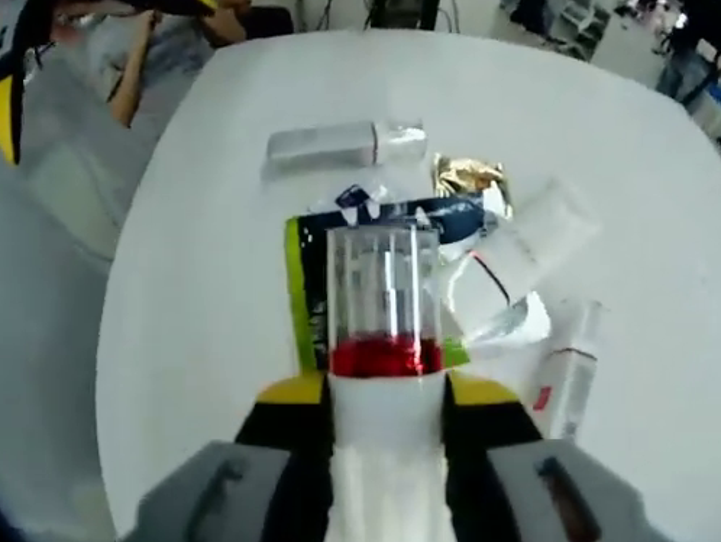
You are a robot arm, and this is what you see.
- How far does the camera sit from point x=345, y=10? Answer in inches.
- 54.1in.
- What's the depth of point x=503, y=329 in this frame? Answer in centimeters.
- 17.3cm.
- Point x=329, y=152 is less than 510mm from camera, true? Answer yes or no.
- Yes.
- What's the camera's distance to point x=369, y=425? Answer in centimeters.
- 8.8cm.
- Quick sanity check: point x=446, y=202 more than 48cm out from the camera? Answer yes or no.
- No.
